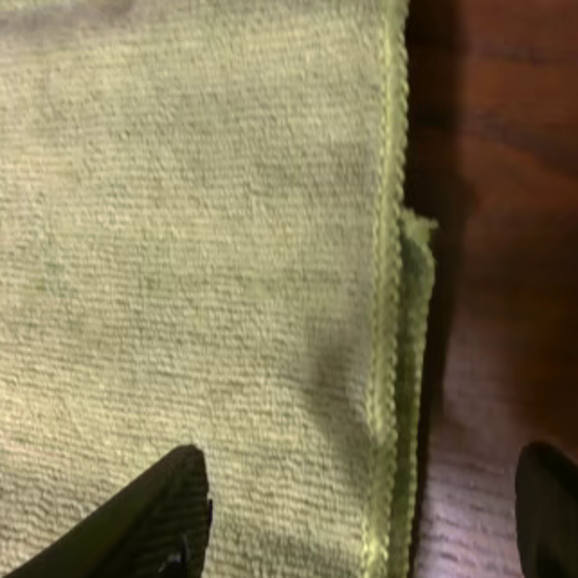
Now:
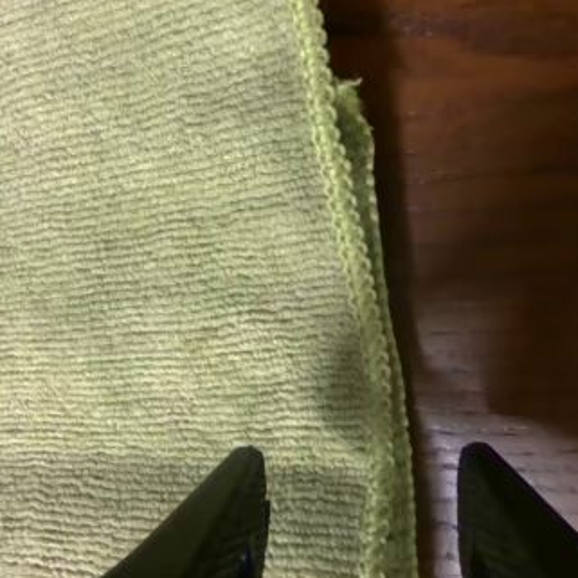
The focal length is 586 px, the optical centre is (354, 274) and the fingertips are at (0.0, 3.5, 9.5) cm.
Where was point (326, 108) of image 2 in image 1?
[392, 209]
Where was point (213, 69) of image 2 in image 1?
[290, 146]
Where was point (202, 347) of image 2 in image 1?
[225, 400]
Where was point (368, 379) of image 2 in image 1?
[372, 471]
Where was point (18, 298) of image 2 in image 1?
[55, 315]
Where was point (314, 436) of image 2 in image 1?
[312, 513]
